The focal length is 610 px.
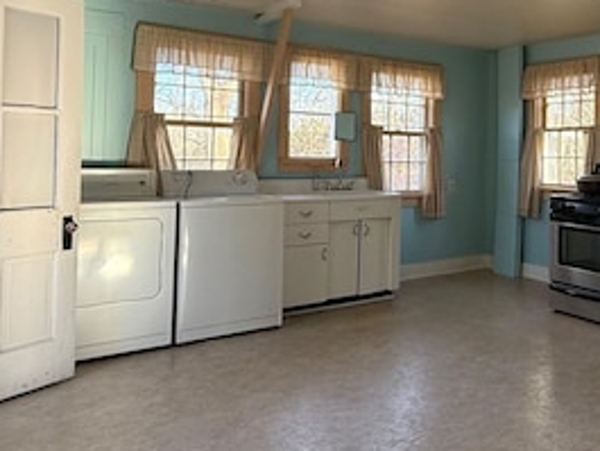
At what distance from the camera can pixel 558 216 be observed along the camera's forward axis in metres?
4.88

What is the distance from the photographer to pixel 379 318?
5.05m

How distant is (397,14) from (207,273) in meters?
2.49

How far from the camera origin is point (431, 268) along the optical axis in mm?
6443

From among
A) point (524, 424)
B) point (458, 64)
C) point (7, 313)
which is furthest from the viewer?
point (458, 64)

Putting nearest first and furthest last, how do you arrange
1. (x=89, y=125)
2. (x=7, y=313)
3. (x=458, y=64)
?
(x=7, y=313) < (x=89, y=125) < (x=458, y=64)

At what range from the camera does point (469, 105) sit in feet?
21.1

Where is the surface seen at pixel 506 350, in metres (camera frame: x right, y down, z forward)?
(1.39, 0.84, 4.06)

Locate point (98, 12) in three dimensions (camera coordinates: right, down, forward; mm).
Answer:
(-1405, -1593, 4880)

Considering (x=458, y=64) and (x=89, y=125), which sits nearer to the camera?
(x=89, y=125)

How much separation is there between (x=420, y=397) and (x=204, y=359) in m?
1.51

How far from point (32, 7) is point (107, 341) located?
204 cm

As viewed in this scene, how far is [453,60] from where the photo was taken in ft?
20.6

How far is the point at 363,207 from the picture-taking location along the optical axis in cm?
538

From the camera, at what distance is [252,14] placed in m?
5.32

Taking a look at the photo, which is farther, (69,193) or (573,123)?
(573,123)

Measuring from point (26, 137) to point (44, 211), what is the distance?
410 mm

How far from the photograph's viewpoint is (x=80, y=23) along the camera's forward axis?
150 inches

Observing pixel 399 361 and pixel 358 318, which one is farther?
pixel 358 318

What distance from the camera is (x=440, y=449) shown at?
2.85 m

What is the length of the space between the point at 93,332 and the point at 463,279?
11.1 ft

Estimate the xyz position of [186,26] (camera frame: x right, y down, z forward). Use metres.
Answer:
(-0.85, -1.61, 5.15)

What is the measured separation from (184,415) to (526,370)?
1.90 m
